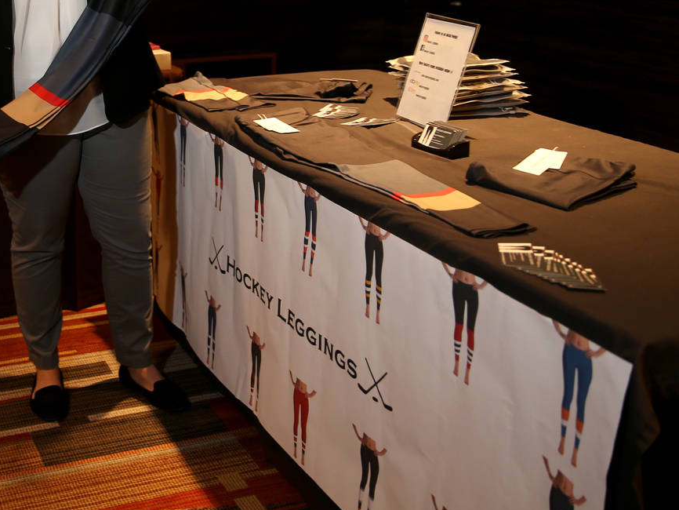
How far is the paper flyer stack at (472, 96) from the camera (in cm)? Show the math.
Edges: (386, 61), (528, 99)
Physical size ≈ 36.5 cm
Size in pixels = √((528 − 386)² + (99 − 61)²) = 147 px
Focal length ≈ 900 px
Distance = focal length × physical size ÷ size in pixels = 900 × 36.5 ÷ 147 = 223.5 cm
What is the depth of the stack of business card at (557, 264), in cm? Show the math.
Edges: (497, 246), (603, 285)
Physical size ≈ 16.5 cm
Size in pixels = √((603 − 497)² + (285 − 246)²) = 113 px
Distance = focal length × physical size ÷ size in pixels = 900 × 16.5 ÷ 113 = 131.4 cm
